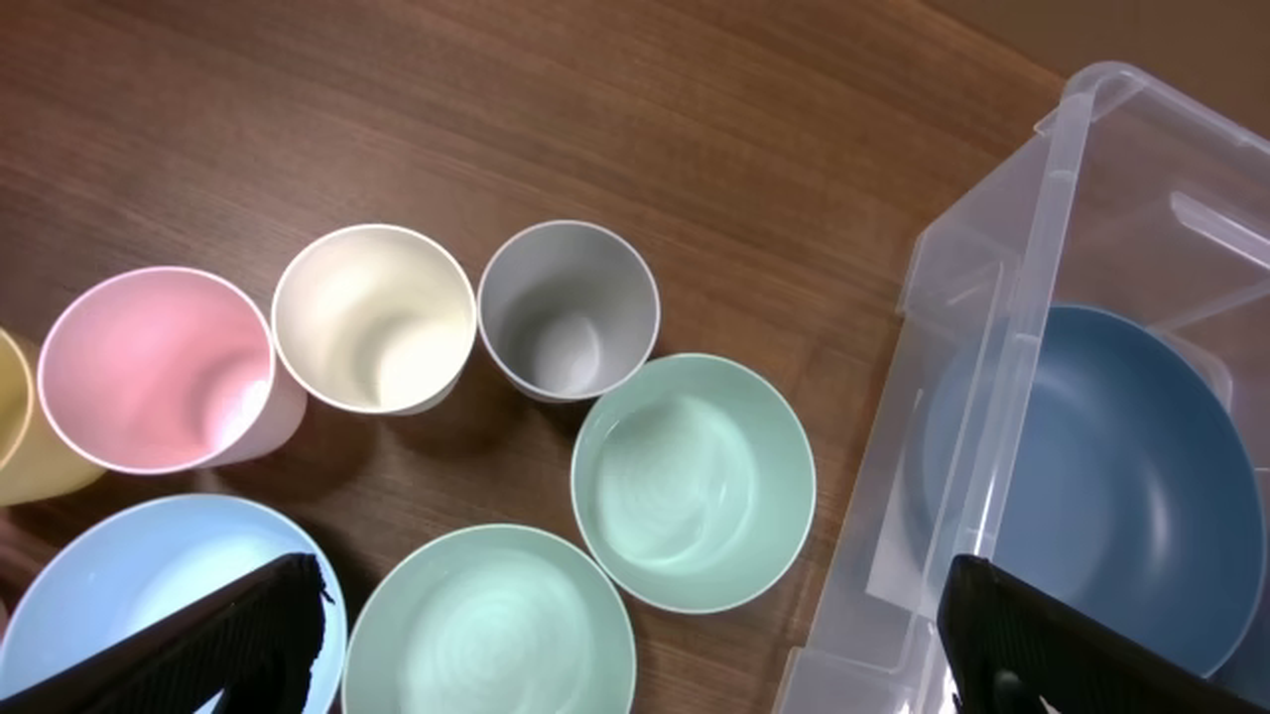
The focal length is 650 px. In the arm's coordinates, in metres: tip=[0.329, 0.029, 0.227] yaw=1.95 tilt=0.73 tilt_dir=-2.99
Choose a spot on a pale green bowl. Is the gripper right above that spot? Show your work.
Pale green bowl: pixel (491, 633)
Going straight down, the gripper lands at: (543, 544)
Offset right in the picture ~ -0.021 m
Offset up in the picture ~ -0.043 m
Picture right, in the arm's axes = (cos(yaw), sin(yaw)) = (cos(1.95), sin(1.95)) = (-0.370, 0.929)
Picture up, in the arm's axes = (-sin(yaw), cos(yaw)) = (-0.929, -0.370)
Move = offset right * picture right + offset up * picture up = -0.021 * (-0.370, 0.929) + (-0.043) * (-0.929, -0.370) = (0.048, -0.004) m
Goal = tip + move = (0.329, 0.029) + (0.048, -0.004) = (0.377, 0.025) m
Length of the move = sqrt(0.048**2 + (-0.004)**2) = 0.048 m
Lined up (within 0.02 m)? 0.048 >= 0.02, so no
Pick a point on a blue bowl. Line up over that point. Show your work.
Blue bowl: pixel (1132, 534)
Going straight down, the gripper lands at: (543, 544)
Offset right in the picture ~ 0.339 m
Offset up in the picture ~ 0.004 m
Picture right, in the arm's axes = (cos(yaw), sin(yaw)) = (cos(1.95), sin(1.95)) = (-0.370, 0.929)
Picture up, in the arm's axes = (-sin(yaw), cos(yaw)) = (-0.929, -0.370)
Move = offset right * picture right + offset up * picture up = 0.339 * (-0.370, 0.929) + 0.004 * (-0.929, -0.370) = (-0.129, 0.313) m
Goal = tip + move = (0.329, 0.029) + (-0.129, 0.313) = (0.200, 0.342) m
Length of the move = sqrt((-0.129)**2 + 0.313**2) = 0.339 m
Lined up before the move (within 0.02 m)? 0.339 >= 0.02, so no
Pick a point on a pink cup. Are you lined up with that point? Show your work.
Pink cup: pixel (169, 393)
Going straight down, the gripper lands at: (543, 544)
Offset right in the picture ~ -0.170 m
Offset up in the picture ~ 0.063 m
Picture right, in the arm's axes = (cos(yaw), sin(yaw)) = (cos(1.95), sin(1.95)) = (-0.370, 0.929)
Picture up, in the arm's axes = (-sin(yaw), cos(yaw)) = (-0.929, -0.370)
Move = offset right * picture right + offset up * picture up = -0.170 * (-0.370, 0.929) + 0.063 * (-0.929, -0.370) = (0.004, -0.181) m
Goal = tip + move = (0.329, 0.029) + (0.004, -0.181) = (0.333, -0.152) m
Length of the move = sqrt(0.004**2 + (-0.181)**2) = 0.181 m
Lined up (within 0.02 m)? 0.181 >= 0.02, so no
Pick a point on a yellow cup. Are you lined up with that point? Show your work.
Yellow cup: pixel (46, 469)
Going straight down, the gripper lands at: (543, 544)
Offset right in the picture ~ -0.187 m
Offset up in the picture ~ 0.026 m
Picture right, in the arm's axes = (cos(yaw), sin(yaw)) = (cos(1.95), sin(1.95)) = (-0.370, 0.929)
Picture up, in the arm's axes = (-sin(yaw), cos(yaw)) = (-0.929, -0.370)
Move = offset right * picture right + offset up * picture up = -0.187 * (-0.370, 0.929) + 0.026 * (-0.929, -0.370) = (0.045, -0.183) m
Goal = tip + move = (0.329, 0.029) + (0.045, -0.183) = (0.374, -0.154) m
Length of the move = sqrt(0.045**2 + (-0.183)**2) = 0.188 m
Lined up (within 0.02 m)? 0.188 >= 0.02, so no
